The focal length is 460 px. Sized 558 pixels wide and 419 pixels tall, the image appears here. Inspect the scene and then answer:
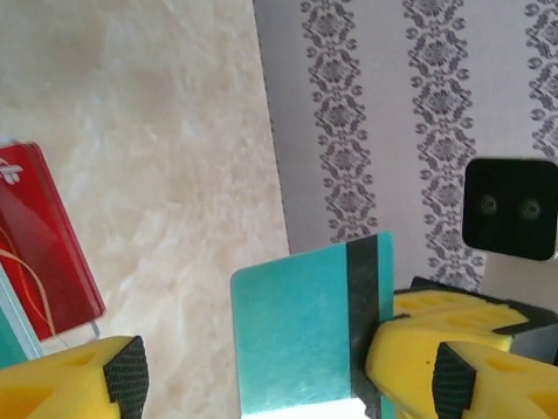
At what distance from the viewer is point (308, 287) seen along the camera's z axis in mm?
119

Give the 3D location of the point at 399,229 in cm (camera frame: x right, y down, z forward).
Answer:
(16.5, 2.8, 62.8)

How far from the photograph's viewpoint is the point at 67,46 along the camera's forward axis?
0.962 feet

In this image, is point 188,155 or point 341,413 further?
point 188,155

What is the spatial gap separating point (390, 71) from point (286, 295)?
528mm

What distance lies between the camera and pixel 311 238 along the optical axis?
67.8 centimetres

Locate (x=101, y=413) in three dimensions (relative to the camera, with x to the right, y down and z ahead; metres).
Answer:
(-0.028, 0.033, 0.075)

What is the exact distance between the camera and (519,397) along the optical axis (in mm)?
67

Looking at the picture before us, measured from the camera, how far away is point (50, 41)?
0.282m

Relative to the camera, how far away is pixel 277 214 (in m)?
0.590

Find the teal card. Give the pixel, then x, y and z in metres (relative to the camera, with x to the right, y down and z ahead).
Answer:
(295,354), at (0.004, 0.037, 0.120)

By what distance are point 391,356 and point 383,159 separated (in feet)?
1.666

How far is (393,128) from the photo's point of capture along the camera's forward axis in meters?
0.599

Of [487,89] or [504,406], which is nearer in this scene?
[504,406]

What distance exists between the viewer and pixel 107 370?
77 mm

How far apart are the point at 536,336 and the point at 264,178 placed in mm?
439

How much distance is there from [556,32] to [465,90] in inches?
4.48

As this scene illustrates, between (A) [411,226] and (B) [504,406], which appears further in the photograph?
(A) [411,226]
